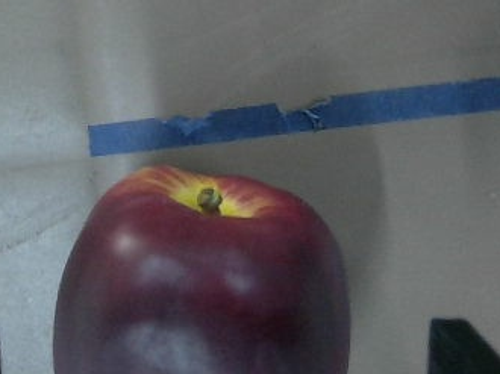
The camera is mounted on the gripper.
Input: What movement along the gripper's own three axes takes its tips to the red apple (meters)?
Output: 0.001 to the left, 0.005 up, 0.000 forward
